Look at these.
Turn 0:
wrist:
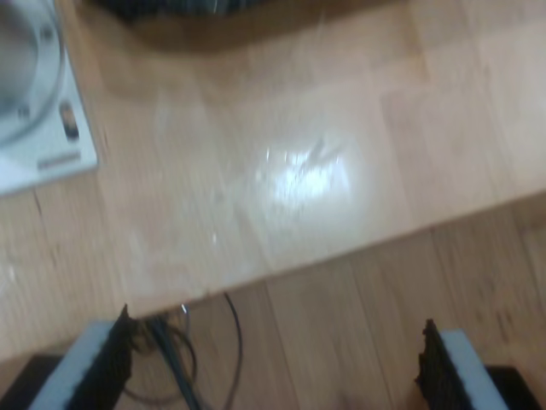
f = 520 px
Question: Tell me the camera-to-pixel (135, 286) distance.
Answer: 377 millimeters

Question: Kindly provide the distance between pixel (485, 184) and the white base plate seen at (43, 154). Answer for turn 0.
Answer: 324 millimeters

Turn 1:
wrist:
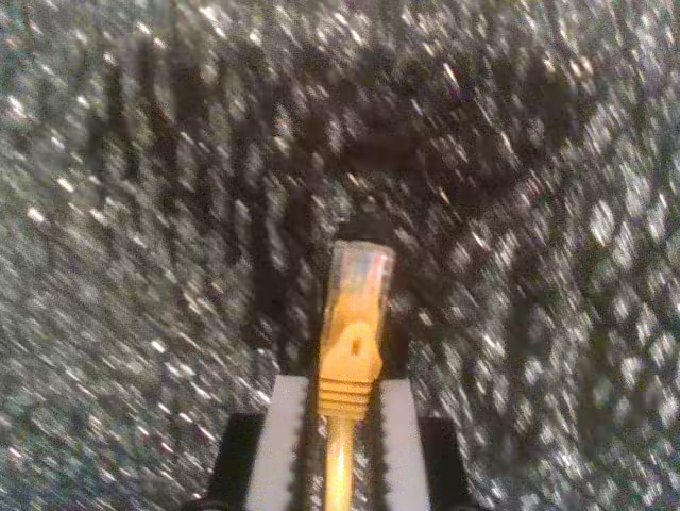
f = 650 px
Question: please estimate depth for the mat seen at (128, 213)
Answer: 133 millimeters

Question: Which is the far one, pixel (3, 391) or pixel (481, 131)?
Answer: pixel (3, 391)

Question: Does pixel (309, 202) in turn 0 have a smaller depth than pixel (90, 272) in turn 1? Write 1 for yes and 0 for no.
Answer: 0

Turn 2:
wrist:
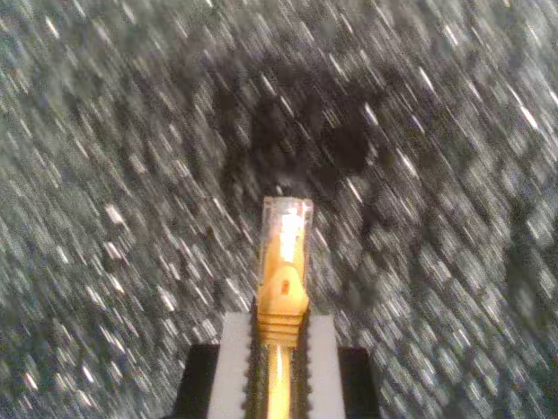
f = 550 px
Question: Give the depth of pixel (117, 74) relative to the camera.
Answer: 151 millimeters

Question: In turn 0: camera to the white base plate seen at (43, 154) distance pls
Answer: 368 millimeters

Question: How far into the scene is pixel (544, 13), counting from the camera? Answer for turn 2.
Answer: 150 millimeters

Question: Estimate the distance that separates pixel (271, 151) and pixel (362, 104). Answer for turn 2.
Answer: 30 millimeters

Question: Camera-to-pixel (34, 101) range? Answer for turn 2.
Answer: 153 millimeters

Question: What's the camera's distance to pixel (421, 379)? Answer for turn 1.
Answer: 154 millimeters

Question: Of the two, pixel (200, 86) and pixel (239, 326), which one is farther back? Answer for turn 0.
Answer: pixel (239, 326)

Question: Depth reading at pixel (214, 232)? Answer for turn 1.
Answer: 136 millimeters

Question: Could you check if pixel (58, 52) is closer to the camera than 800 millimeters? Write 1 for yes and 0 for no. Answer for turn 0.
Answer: 1

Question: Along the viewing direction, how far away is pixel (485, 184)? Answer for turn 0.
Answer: 398 millimeters

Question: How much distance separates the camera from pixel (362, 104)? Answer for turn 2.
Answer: 157 millimeters

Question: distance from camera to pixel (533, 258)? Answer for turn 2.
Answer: 183 millimeters

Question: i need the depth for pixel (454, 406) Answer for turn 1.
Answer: 158 millimeters

